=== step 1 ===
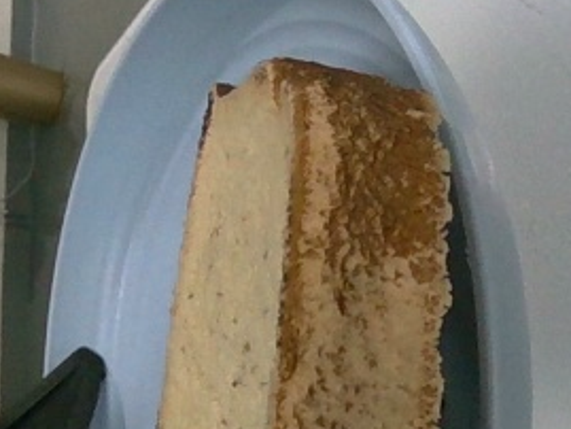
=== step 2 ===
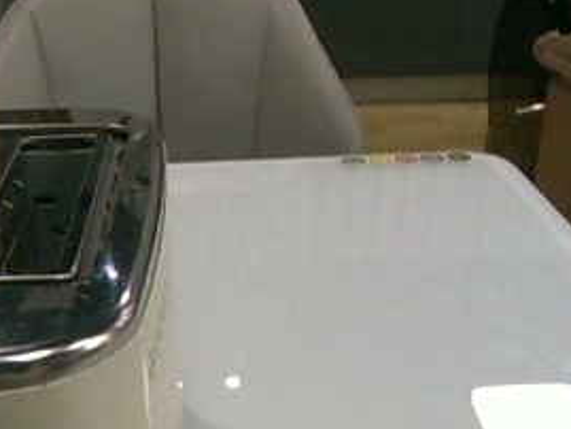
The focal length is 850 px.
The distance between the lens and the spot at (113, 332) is 26.9 centimeters.
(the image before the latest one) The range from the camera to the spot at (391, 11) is 14.1 centimeters.
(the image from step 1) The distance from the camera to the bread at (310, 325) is 8.4 centimeters.
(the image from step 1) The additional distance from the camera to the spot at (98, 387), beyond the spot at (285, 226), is 17.2 centimeters.
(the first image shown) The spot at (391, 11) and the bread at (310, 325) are 7.3 centimeters apart.
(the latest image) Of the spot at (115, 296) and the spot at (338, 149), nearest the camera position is the spot at (115, 296).
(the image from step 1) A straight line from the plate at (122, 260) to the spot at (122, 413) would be 4.9 centimeters long.
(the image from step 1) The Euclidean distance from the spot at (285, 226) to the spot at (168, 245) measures 16.2 centimeters.
